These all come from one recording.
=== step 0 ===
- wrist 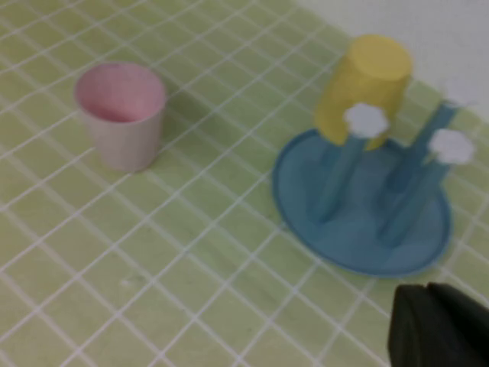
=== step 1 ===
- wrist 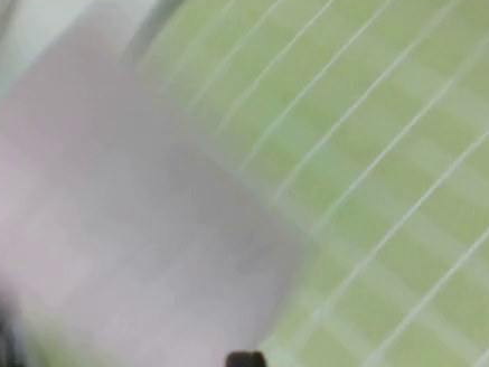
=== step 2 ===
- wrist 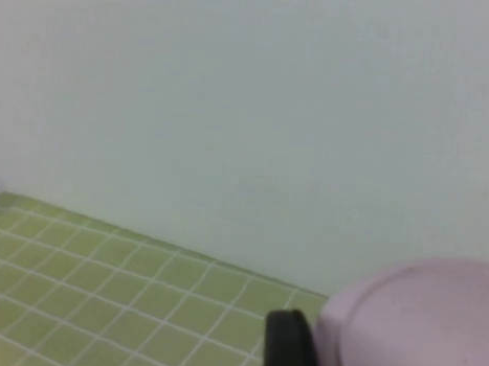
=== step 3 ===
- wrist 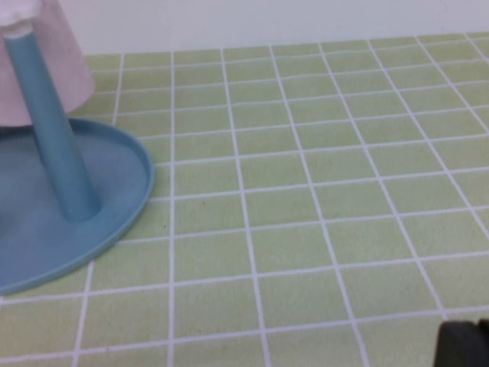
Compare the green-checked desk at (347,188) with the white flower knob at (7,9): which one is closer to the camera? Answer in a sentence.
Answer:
Comparing the green-checked desk at (347,188) with the white flower knob at (7,9), the nearer to the camera is the white flower knob.
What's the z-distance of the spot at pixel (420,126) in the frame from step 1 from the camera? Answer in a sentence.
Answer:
Seen from the camera, the spot at pixel (420,126) in the frame from step 1 lies at a depth of 50.6 centimeters.
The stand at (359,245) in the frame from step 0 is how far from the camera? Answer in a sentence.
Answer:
By my estimate, the stand at (359,245) in the frame from step 0 is 46.2 centimeters from the camera.
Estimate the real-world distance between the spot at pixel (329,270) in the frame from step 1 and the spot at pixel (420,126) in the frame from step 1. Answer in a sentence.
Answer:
The spot at pixel (420,126) in the frame from step 1 lies at a distance from the spot at pixel (329,270) in the frame from step 1 of about 12.5 centimeters.
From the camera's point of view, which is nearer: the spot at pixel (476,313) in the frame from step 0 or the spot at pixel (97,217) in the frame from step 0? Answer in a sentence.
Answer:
For the spot at pixel (476,313) in the frame from step 0 versus the spot at pixel (97,217) in the frame from step 0, closer to the camera is the spot at pixel (476,313) in the frame from step 0.
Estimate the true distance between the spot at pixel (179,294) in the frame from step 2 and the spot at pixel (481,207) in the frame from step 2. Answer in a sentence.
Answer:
From the spot at pixel (179,294) in the frame from step 2 to the spot at pixel (481,207) in the frame from step 2 it is 31.8 centimeters.
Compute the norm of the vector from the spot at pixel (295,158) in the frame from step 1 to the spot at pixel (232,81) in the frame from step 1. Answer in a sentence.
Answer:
The segment joining the spot at pixel (295,158) in the frame from step 1 and the spot at pixel (232,81) in the frame from step 1 has a length of 12.1 centimeters.
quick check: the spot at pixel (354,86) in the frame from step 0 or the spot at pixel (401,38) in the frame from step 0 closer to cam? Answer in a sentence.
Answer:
When the spot at pixel (354,86) in the frame from step 0 and the spot at pixel (401,38) in the frame from step 0 are compared by distance to the camera, the closer is the spot at pixel (354,86) in the frame from step 0.
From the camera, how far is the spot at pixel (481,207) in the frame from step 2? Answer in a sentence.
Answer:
The z-distance from the camera to the spot at pixel (481,207) in the frame from step 2 is 43.5 centimeters.
